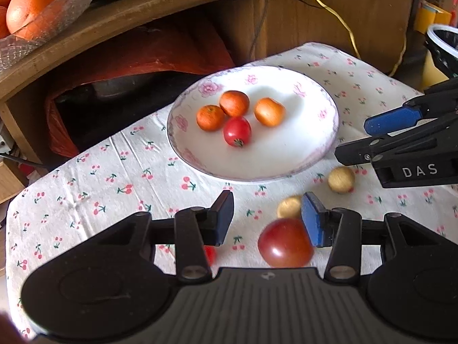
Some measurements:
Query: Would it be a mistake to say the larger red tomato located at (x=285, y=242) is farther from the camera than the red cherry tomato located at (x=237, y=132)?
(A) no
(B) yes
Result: B
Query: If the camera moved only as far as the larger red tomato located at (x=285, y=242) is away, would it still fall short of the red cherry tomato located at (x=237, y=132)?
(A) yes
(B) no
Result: A
